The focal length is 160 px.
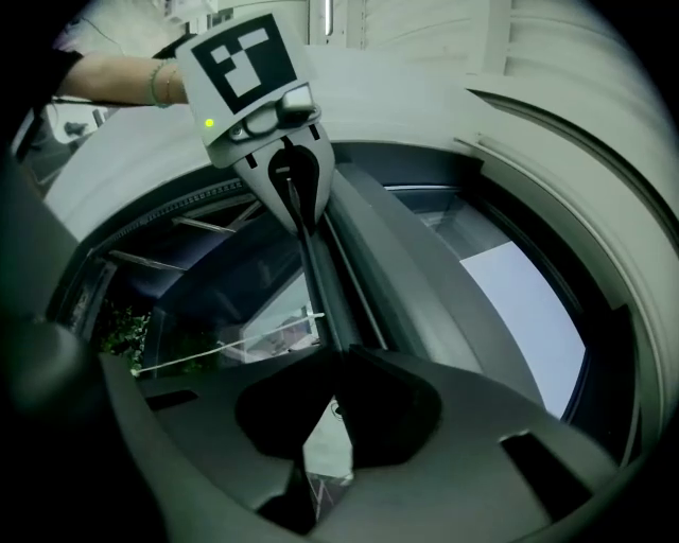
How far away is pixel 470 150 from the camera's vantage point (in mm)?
444

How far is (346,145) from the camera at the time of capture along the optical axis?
0.34 m

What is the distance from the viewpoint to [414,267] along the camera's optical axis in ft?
0.42

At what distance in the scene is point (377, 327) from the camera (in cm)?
11.4

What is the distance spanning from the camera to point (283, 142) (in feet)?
0.42

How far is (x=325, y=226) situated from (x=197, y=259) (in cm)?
46.1

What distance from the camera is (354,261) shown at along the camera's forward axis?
13.7cm

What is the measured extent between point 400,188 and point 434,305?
1.620ft

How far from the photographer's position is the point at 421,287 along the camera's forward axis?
4.67 inches

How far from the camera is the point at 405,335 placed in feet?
0.33

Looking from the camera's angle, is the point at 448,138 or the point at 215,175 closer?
the point at 215,175

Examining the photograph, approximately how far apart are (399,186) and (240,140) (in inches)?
19.54

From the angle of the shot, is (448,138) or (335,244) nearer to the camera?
(335,244)

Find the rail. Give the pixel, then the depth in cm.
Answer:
(329, 285), 13.8 cm

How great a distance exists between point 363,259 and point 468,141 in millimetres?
723

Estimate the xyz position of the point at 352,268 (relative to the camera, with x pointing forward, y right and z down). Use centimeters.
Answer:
(13.7, 1.0, 0.1)

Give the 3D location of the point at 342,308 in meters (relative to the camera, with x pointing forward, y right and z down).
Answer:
(0.129, 0.001, 0.033)

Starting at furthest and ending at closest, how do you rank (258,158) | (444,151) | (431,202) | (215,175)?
(431,202) → (444,151) → (215,175) → (258,158)
